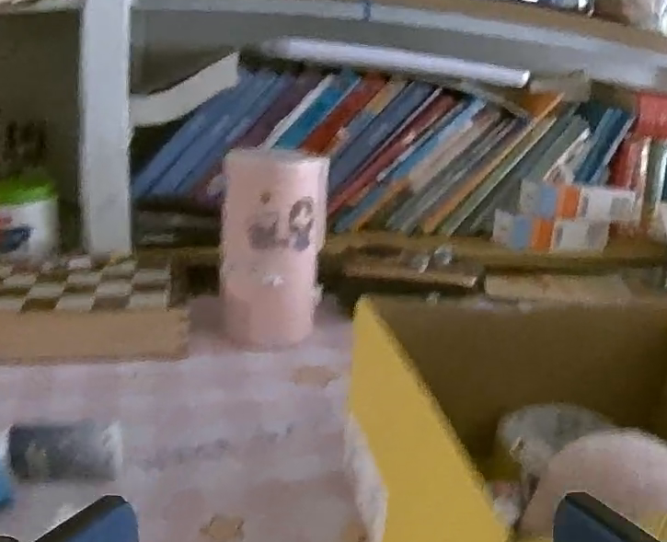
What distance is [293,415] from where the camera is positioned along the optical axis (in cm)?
48.5

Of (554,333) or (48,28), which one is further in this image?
(48,28)

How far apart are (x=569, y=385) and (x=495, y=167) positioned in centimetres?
43.5

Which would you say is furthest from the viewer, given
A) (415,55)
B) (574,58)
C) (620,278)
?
(574,58)

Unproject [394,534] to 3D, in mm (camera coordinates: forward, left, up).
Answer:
(311, -29, -125)

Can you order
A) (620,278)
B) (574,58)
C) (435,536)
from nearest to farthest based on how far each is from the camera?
(435,536) → (620,278) → (574,58)

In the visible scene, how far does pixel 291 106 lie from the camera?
29.35 inches

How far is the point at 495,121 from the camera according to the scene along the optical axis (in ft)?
2.636

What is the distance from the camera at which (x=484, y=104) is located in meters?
0.791

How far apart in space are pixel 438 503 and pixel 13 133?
0.754 m

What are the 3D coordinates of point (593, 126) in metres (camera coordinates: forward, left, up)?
(0.852, -0.341, 0.196)

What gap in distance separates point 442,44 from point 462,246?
26.0 centimetres

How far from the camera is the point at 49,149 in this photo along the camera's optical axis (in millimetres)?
854

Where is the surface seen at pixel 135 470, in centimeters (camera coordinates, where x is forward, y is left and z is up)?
(40.5, 12.5, -12.3)

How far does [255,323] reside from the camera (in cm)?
57.9

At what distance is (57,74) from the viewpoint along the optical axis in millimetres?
834

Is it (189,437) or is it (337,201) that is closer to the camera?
(189,437)

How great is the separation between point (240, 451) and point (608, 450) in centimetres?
24.1

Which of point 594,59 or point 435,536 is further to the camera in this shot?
point 594,59

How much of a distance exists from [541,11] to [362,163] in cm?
26.9

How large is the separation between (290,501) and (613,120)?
69.5 cm

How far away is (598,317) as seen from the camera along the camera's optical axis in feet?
1.375

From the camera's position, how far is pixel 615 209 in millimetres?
824
